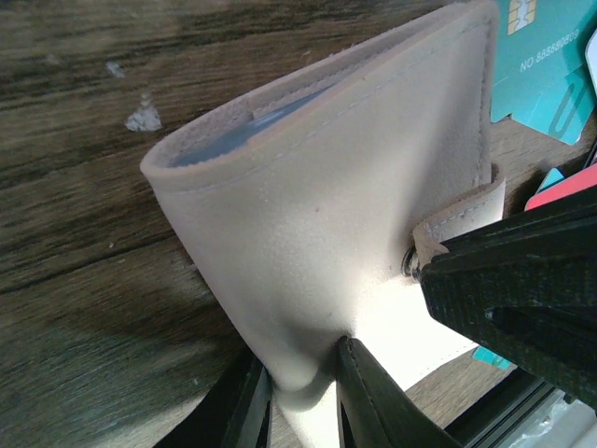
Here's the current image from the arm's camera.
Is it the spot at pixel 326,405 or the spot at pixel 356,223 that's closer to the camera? The spot at pixel 356,223
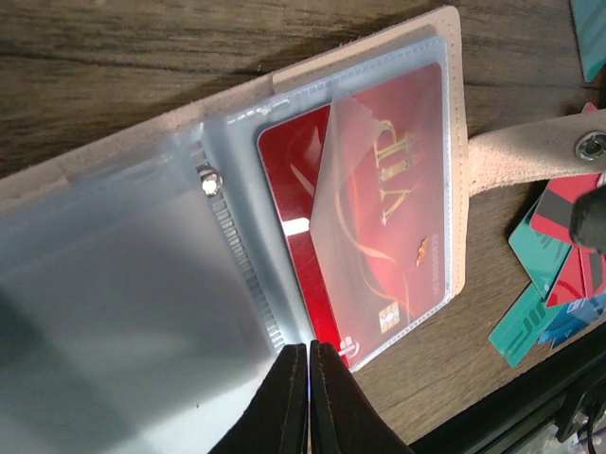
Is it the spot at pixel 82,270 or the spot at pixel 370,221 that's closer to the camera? The spot at pixel 82,270
